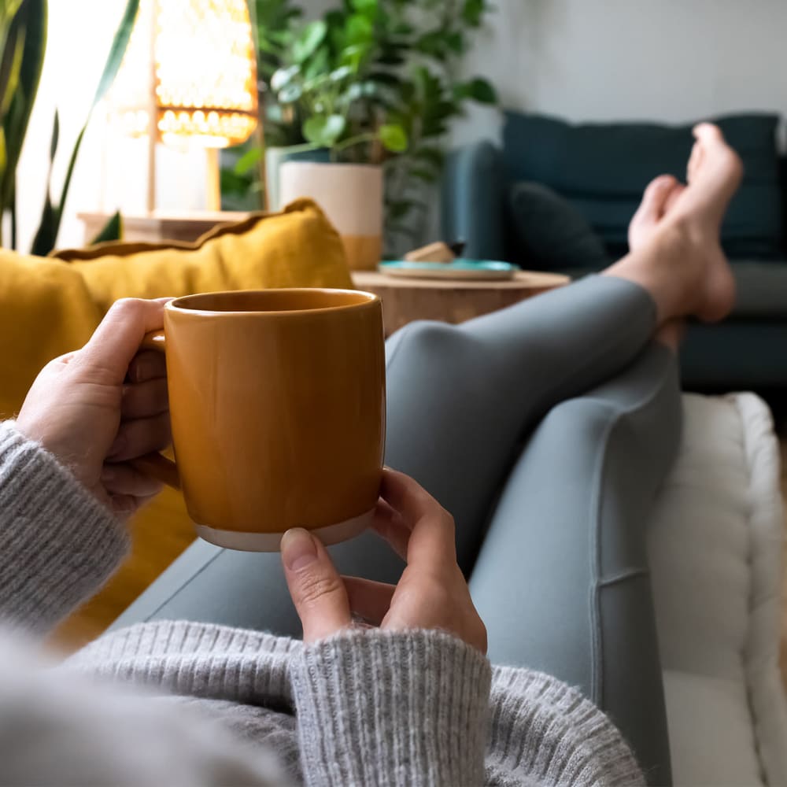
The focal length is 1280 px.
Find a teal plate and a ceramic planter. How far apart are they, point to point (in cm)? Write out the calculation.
Teal plate: at (450, 269), depth ≈ 205.6 cm
Ceramic planter: at (342, 203), depth ≈ 226.8 cm
Difference in the image plane ≈ 22.8 cm
Depth difference = 226.8 − 205.6 = 21.2 cm
Distance = √(difference in the image plane² + depth difference²) = √(22.8² + 21.2²) = 31.1 cm
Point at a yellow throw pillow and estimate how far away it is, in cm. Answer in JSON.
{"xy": [221, 258], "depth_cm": 145.8}
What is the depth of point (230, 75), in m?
2.264
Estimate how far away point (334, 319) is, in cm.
102.8
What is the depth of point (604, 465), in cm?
141.7
